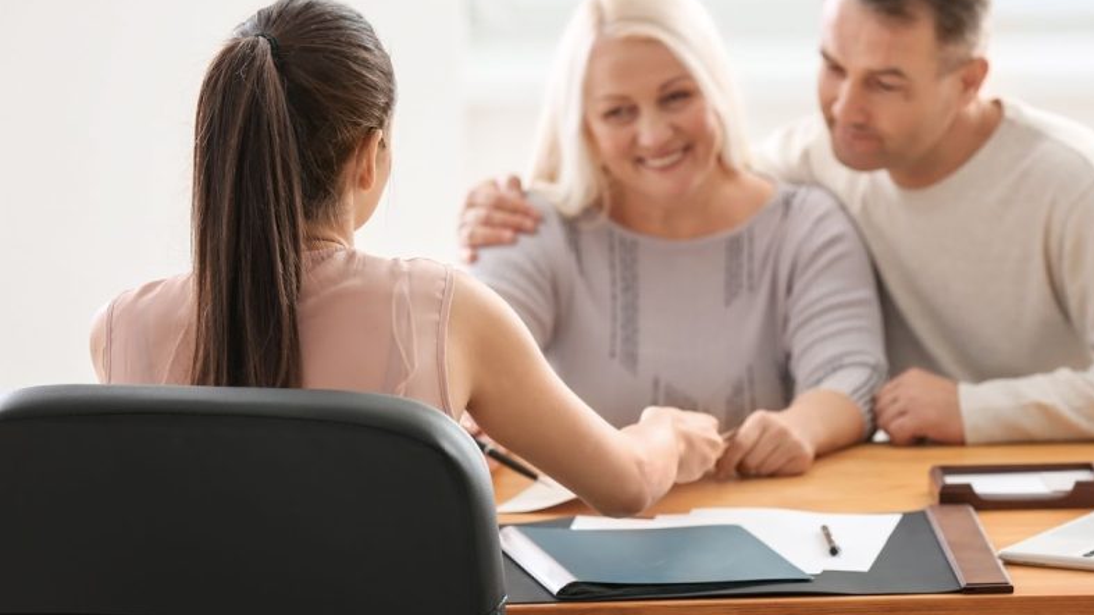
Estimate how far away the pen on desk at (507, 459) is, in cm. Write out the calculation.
Endpoints: (478, 445), (539, 476)
Real size ≈ 8.0 cm
Size in the image = √((539 − 478)² + (476 − 445)²) = 68 px
Focal length ≈ 3570 px
Distance from the camera = focal length × real size ÷ size in the image = 3570 × 8.0 ÷ 68 = 420.0 cm
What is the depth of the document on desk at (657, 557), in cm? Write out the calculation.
Endpoints: (512, 561), (792, 561)
Real size ≈ 29.7 cm
Size in the image = 792 − 512 = 280 px
Distance from the camera = focal length × real size ÷ size in the image = 3570 × 29.7 ÷ 280 = 378.7 cm
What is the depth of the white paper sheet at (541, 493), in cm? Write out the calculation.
Endpoints: (498, 511), (564, 487)
Real size ≈ 7.9 cm
Size in the image = √((564 − 498)² + (511 − 487)²) = 70 px
Distance from the camera = focal length × real size ÷ size in the image = 3570 × 7.9 ÷ 70 = 402.9 cm
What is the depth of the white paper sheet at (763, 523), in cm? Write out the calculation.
Endpoints: (572, 527), (888, 540)
Real size ≈ 34.6 cm
Size in the image = √((888 − 572)² + (540 − 527)²) = 316 px
Distance from the camera = focal length × real size ÷ size in the image = 3570 × 34.6 ÷ 316 = 390.9 cm
